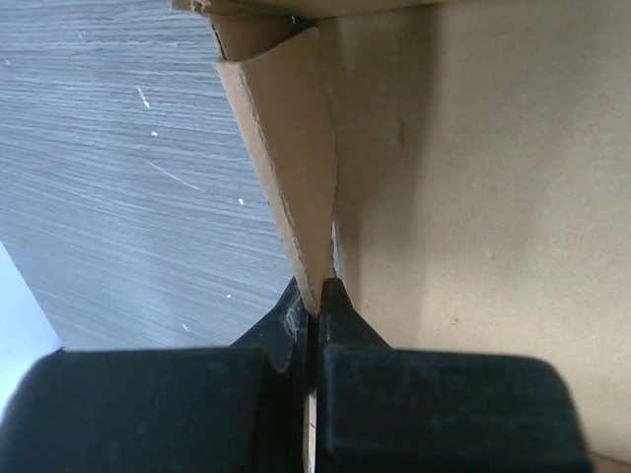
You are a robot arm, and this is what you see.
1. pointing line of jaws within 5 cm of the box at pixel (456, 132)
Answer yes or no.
No.
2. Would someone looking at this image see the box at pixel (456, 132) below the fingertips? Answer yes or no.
No.
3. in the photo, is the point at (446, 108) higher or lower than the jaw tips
Higher.
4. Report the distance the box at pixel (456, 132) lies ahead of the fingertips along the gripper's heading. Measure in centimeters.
2.6 cm.
